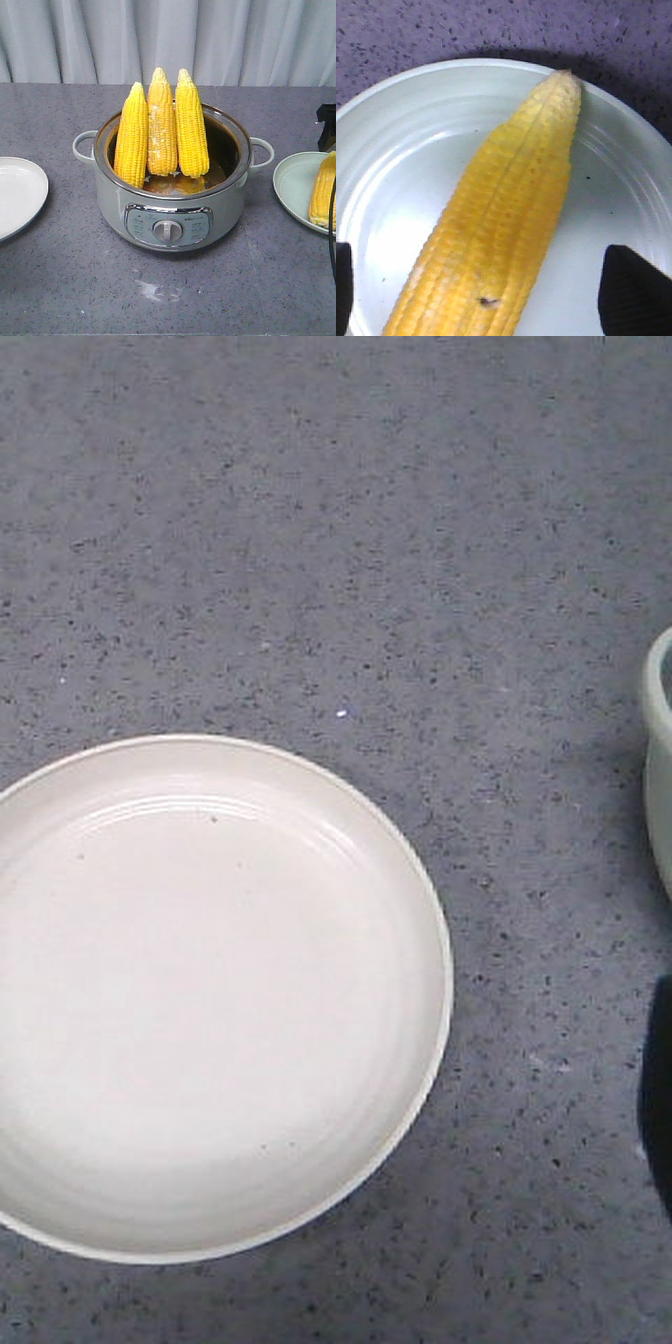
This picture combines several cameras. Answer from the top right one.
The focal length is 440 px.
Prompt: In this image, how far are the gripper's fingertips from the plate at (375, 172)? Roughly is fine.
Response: Measured at the fingertips, my distance to the plate at (375, 172) is 4 inches.

